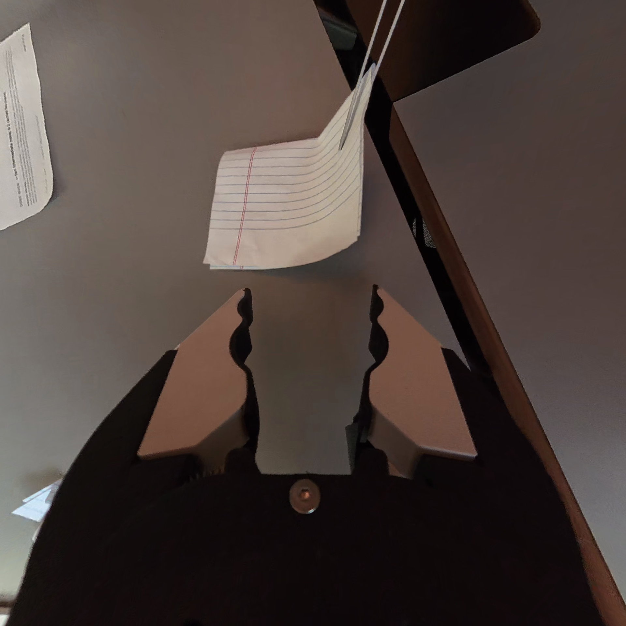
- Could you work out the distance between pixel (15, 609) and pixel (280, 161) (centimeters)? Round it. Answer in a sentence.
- The real-world distance between pixel (15, 609) and pixel (280, 161) is approximately 21 cm.
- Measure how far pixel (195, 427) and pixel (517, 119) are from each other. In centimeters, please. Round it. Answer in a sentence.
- The estimated distance from pixel (517, 119) to pixel (195, 427) is 23 cm.
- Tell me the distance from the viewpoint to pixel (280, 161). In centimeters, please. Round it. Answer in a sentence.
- The range from the camera to pixel (280, 161) is 19 cm.
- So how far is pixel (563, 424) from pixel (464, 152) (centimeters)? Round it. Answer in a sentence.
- A straight line from pixel (563, 424) to pixel (464, 152) would be 16 cm long.
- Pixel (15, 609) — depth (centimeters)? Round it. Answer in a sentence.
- The estimated depth of pixel (15, 609) from the camera is 4 cm.
